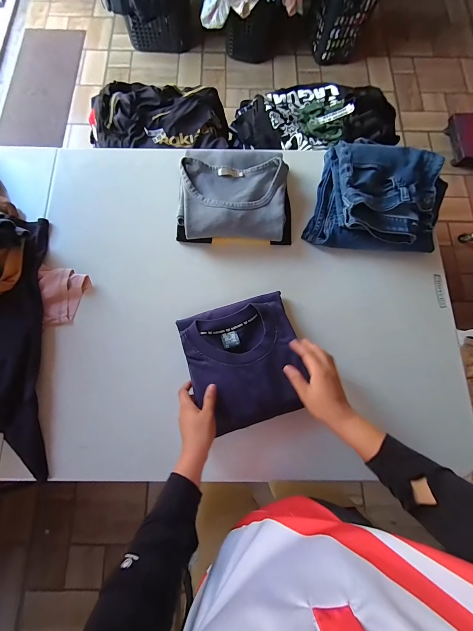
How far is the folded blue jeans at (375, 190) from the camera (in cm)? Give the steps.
Opposite edges: (316, 189), (446, 189)
Physical span ≈ 28.1 cm
Span in pixels = 446 − 316 = 130 px
Focal length ≈ 270 px
Depth = focal length × physical span ÷ span in pixels = 270 × 28.1 ÷ 130 = 58.4 cm
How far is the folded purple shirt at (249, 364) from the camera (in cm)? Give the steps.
Opposite edges: (227, 305), (263, 421)
Physical span ≈ 23.1 cm
Span in pixels = √((263 − 227)² + (421 − 305)²) = 121 px
Depth = focal length × physical span ÷ span in pixels = 270 × 23.1 ÷ 121 = 51.5 cm
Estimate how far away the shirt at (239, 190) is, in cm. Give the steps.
Opposite edges: (179, 200), (287, 200)
Physical span ≈ 23.5 cm
Span in pixels = 287 − 179 = 108 px
Depth = focal length × physical span ÷ span in pixels = 270 × 23.5 ÷ 108 = 58.8 cm
